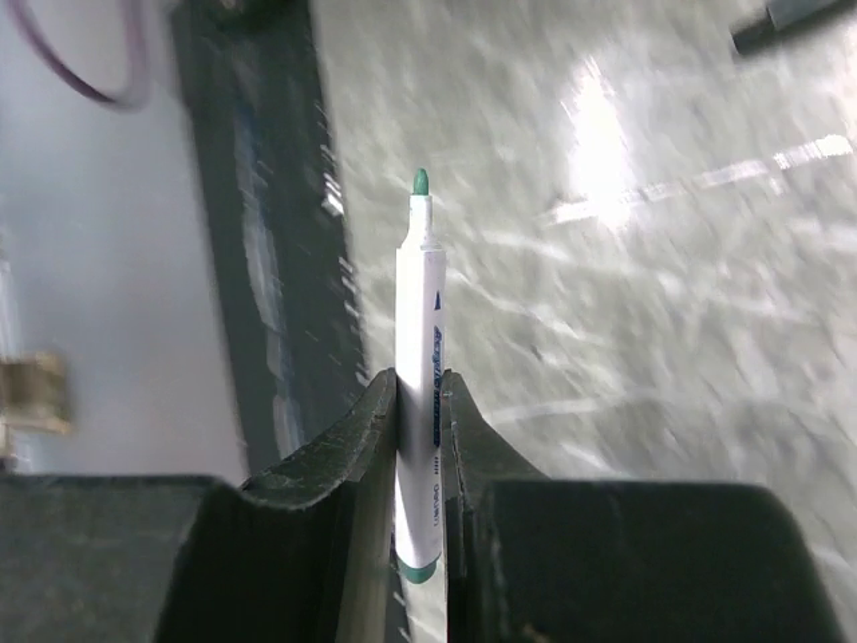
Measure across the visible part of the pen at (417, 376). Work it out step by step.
Real span ≈ 1.1 cm
Endpoints: (398, 376), (441, 376)
Span in the image = 441 - 398 = 43 px
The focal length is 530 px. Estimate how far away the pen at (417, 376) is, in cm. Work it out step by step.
Distance = focal length · real span / span in the image = 530 · 1.1 / 43 = 13.6 cm
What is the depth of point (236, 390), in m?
0.34
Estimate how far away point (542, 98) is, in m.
0.22
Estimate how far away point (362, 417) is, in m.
0.11
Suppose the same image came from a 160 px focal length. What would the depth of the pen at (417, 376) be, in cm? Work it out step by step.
Distance = focal length · real span / span in the image = 160 · 1.1 / 43 = 4.1 cm
